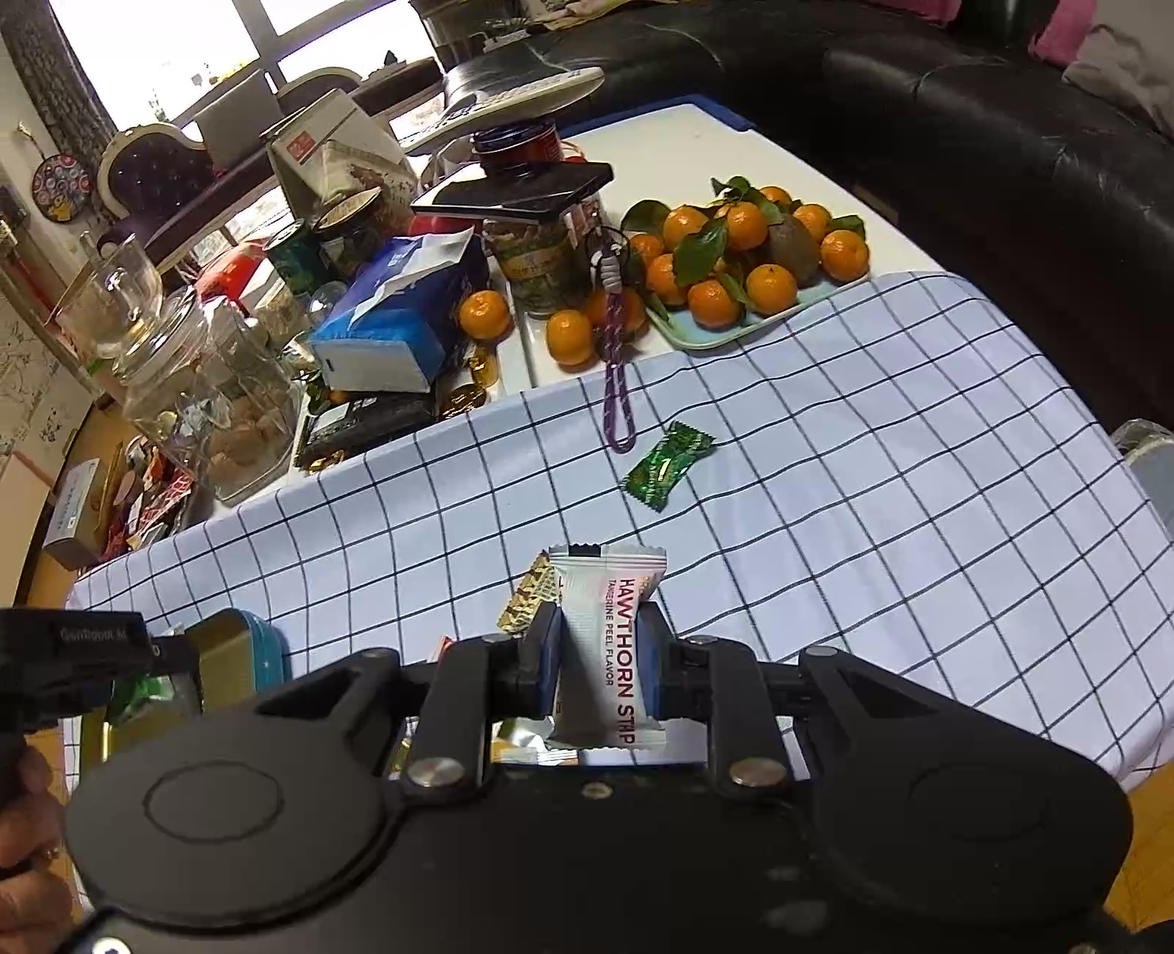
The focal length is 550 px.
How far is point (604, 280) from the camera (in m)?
0.368
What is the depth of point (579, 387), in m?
0.378
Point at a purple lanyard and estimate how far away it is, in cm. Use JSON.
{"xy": [617, 381], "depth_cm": 37.7}
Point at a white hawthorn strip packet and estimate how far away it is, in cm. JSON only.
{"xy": [610, 646], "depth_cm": 12.4}
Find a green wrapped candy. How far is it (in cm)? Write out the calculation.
Position in the image: (667, 465)
Edge pixels: (638, 500), (699, 429)
Apparent span = √((699 − 638)² + (500 − 429)²) = 94 px
True span ≈ 5.9 cm
Distance from the camera = focal length × true span ÷ apparent span = 550 × 5.9 ÷ 94 = 34.5 cm
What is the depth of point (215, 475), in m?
0.424
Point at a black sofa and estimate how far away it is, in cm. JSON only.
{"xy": [992, 147], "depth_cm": 47.7}
